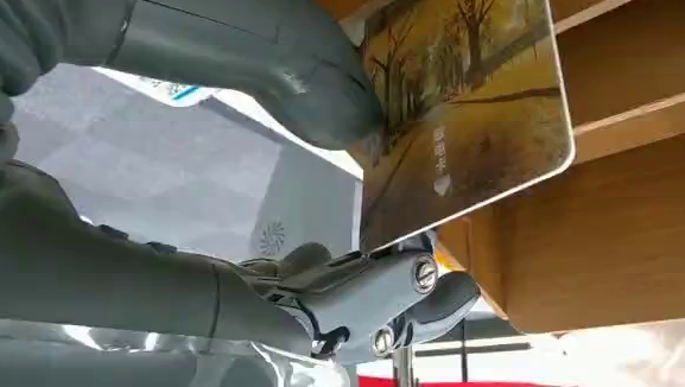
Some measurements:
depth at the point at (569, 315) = 18.4 centimeters
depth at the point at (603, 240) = 18.5 centimeters
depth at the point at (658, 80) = 11.5 centimeters
